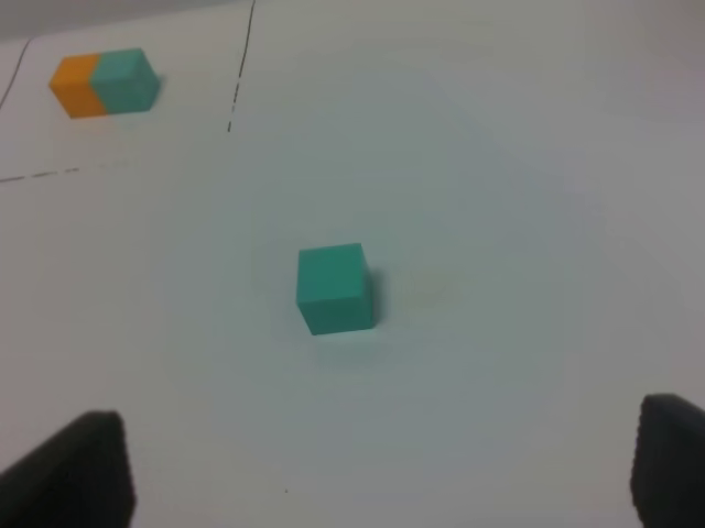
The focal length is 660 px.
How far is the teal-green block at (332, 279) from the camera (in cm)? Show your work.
Real span ≈ 5.6 cm
Edge pixels: (329, 246), (339, 331)
Apparent span = √((339 − 329)² + (331 − 246)²) = 86 px
Distance = focal length × real span / apparent span = 660 × 5.6 / 86 = 43.0 cm
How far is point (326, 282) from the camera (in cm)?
41.1
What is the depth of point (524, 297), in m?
0.43
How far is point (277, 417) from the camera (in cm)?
40.8
